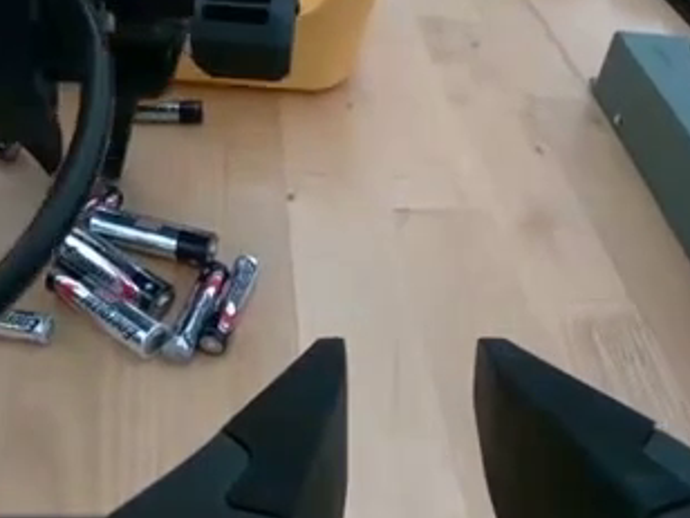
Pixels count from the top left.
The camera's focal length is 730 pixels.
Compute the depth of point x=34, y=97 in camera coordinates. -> approx. 18.9 centimetres
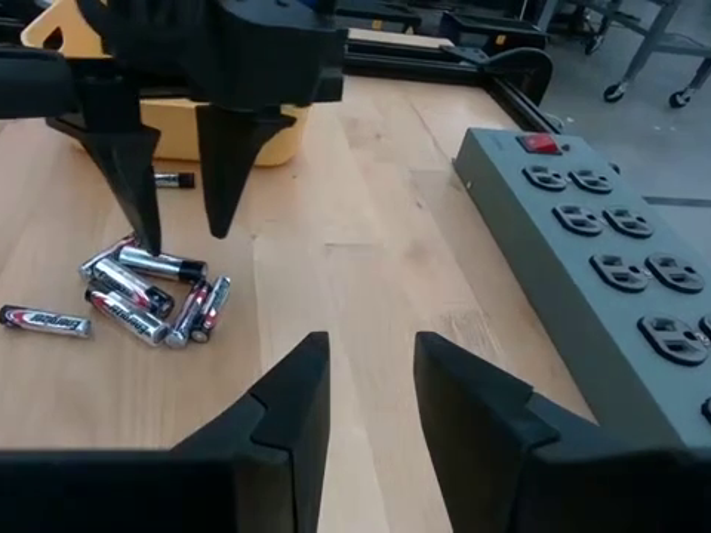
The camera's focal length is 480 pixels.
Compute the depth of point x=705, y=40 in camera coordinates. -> approx. 341.3 centimetres
